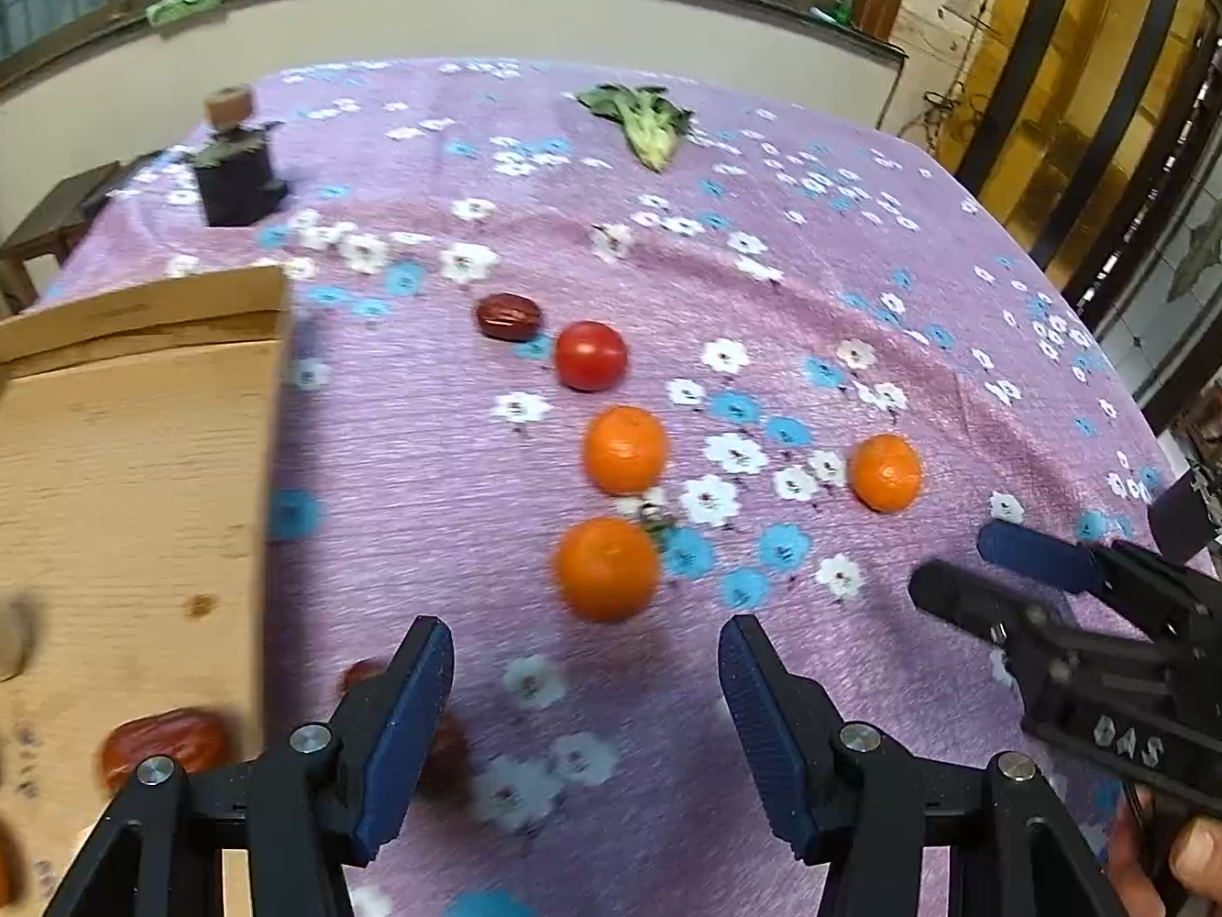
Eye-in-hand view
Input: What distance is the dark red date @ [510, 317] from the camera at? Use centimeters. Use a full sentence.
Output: The camera sees the dark red date @ [510, 317] at a depth of 24.3cm.
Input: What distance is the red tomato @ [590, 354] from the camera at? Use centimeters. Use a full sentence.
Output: The camera sees the red tomato @ [590, 354] at a depth of 22.6cm.
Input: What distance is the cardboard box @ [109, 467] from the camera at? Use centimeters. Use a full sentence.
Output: The camera sees the cardboard box @ [109, 467] at a depth of 17.7cm.
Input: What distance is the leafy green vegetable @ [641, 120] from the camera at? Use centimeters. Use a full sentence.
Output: The camera sees the leafy green vegetable @ [641, 120] at a depth of 40.2cm.
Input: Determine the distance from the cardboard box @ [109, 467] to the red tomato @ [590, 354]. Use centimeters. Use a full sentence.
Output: The cardboard box @ [109, 467] and the red tomato @ [590, 354] are 21.5cm apart.
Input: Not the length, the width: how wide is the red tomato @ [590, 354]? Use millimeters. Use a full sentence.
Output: The real-world width of the red tomato @ [590, 354] is close to 31mm.
